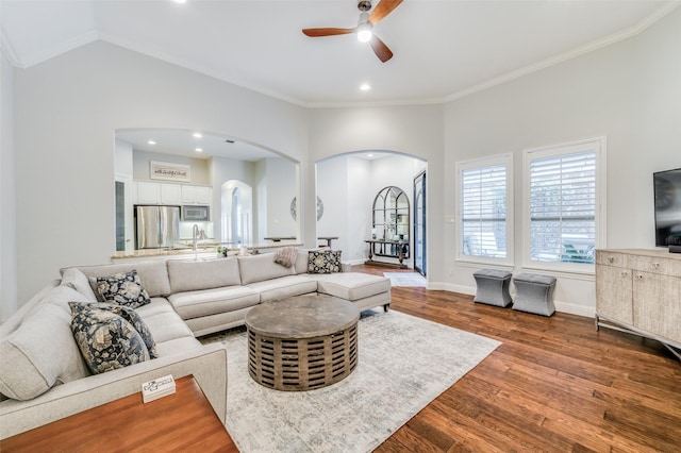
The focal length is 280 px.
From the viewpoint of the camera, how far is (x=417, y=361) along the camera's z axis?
2615 millimetres

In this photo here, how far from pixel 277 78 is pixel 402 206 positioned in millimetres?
4864

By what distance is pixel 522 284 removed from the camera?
3973 millimetres

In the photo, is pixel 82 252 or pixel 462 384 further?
pixel 82 252

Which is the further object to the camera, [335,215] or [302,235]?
[335,215]

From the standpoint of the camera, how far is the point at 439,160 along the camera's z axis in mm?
5180

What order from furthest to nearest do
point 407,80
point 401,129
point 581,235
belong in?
point 401,129, point 407,80, point 581,235

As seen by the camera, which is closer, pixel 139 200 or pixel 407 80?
pixel 407 80

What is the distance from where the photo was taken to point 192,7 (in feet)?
9.53

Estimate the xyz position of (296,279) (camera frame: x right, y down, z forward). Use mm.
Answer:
(-620, 739, 3955)

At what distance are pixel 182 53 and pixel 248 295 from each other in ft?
10.9

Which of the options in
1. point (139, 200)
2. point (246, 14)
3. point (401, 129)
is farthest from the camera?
point (139, 200)

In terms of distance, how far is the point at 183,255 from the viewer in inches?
158

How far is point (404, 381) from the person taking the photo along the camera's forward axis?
2295 mm

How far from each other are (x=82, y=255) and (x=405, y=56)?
4.73m

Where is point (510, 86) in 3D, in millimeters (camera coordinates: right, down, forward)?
(2620, -2160, 4352)

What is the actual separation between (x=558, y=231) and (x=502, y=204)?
824mm

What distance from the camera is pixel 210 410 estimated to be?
1096 millimetres

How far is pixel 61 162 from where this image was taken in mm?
3180

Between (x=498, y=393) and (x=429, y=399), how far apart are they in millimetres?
552

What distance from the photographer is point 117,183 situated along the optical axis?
5.68 meters

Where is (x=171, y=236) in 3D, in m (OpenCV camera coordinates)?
(-4.23, 0.25, 7.07)

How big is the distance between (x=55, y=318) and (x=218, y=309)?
1697 mm
